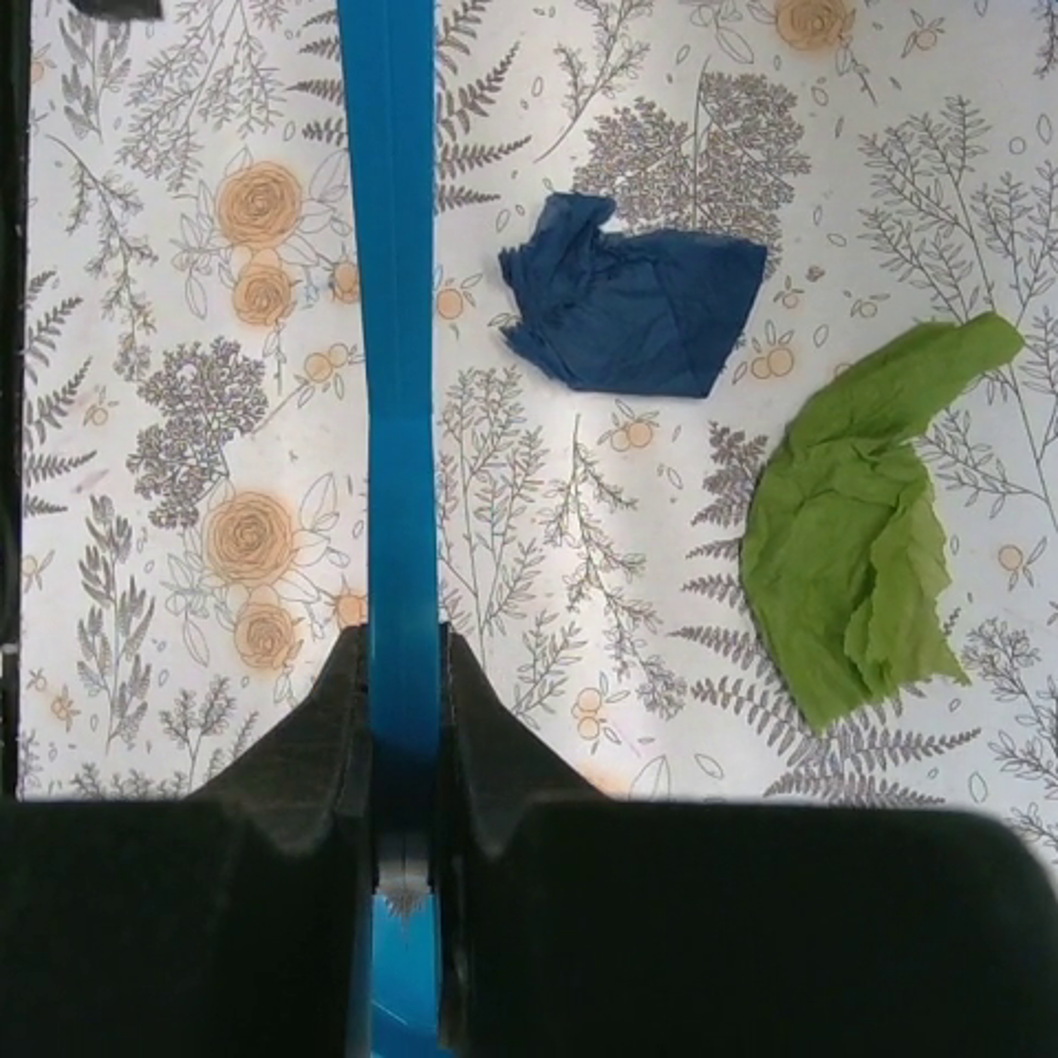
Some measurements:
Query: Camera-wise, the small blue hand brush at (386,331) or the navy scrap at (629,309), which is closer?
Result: small blue hand brush
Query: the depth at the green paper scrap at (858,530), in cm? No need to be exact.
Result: 31
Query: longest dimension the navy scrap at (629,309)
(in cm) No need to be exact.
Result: 9
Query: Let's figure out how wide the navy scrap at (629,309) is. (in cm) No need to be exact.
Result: 6
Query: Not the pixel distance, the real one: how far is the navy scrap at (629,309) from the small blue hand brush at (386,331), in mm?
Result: 270
